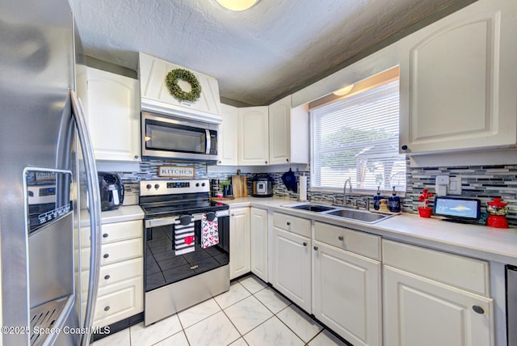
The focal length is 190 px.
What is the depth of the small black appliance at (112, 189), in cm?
164.4
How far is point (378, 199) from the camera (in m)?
1.663
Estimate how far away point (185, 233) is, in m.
1.679
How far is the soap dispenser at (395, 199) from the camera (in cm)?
156.0
